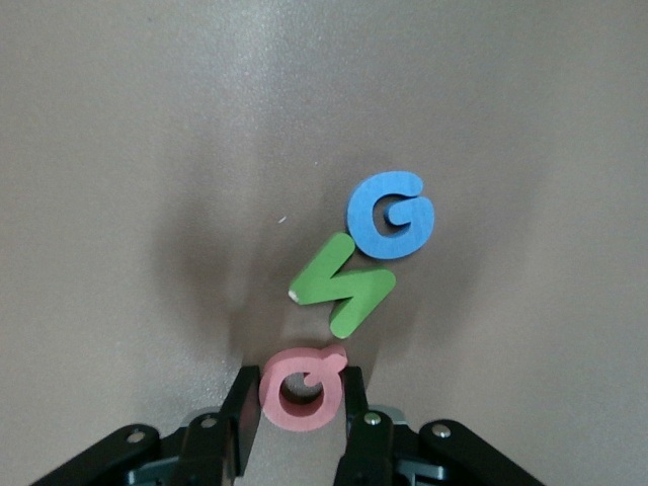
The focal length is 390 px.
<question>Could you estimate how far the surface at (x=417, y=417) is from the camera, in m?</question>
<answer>I'd estimate 0.165 m.</answer>
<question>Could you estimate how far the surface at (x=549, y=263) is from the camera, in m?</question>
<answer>I'd estimate 0.155 m.</answer>
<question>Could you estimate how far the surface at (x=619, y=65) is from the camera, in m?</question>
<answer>I'd estimate 0.142 m.</answer>
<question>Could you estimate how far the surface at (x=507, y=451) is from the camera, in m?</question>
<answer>I'd estimate 0.171 m.</answer>
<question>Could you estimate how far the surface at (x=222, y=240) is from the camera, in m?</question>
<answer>I'd estimate 0.146 m.</answer>
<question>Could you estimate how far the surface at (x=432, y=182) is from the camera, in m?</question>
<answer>I'd estimate 0.146 m.</answer>
